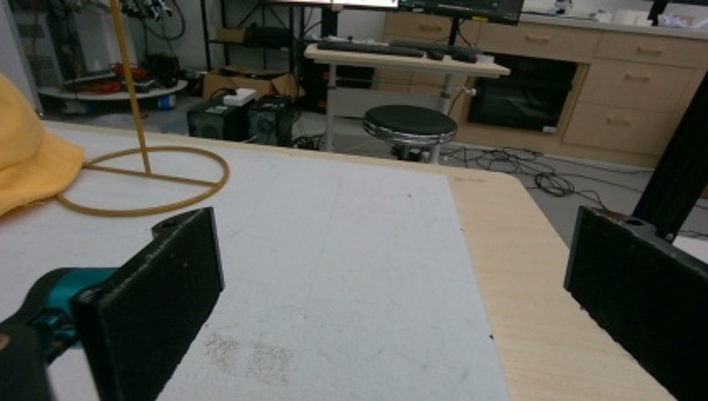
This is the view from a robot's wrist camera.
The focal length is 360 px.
Query: How far is the spot at pixel (x=386, y=122) from me, looking through this camera?
1) 41 cm 2) 119 cm 3) 83 cm 4) 59 cm
Result: 2)
Query: Determine the distance from the spot at pixel (x=374, y=50) to the spot at pixel (x=224, y=27).
1) 378 cm 2) 213 cm
Result: 2)
Query: what is the distance from camera to the spot at pixel (x=374, y=50) minus the distance to the spot at pixel (x=102, y=162)
1) 52 cm 2) 107 cm 3) 74 cm 4) 36 cm
Result: 2)
Query: Which of the two, the spot at pixel (x=311, y=289) or the spot at pixel (x=22, y=40), is further from the camera?
1) the spot at pixel (x=22, y=40) 2) the spot at pixel (x=311, y=289)
Result: 1)
Query: Is the spot at pixel (x=224, y=27) in front of the spot at pixel (x=252, y=84), as seen from the camera?
1) Yes 2) No
Result: 2)
Query: Based on this photo, what's the distance between the spot at pixel (x=22, y=40) and the spot at pixel (x=102, y=162)?
1) 451 cm 2) 250 cm
Result: 2)
Query: So how far is the spot at pixel (x=311, y=289) from the spot at pixel (x=386, y=122)?
1) 99 cm 2) 141 cm
Result: 1)
